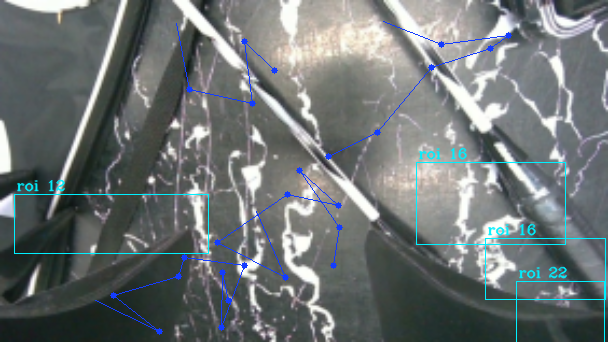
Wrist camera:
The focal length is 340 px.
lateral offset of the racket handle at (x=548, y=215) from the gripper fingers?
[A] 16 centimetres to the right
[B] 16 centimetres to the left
A
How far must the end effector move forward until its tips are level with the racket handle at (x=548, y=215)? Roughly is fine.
4 centimetres
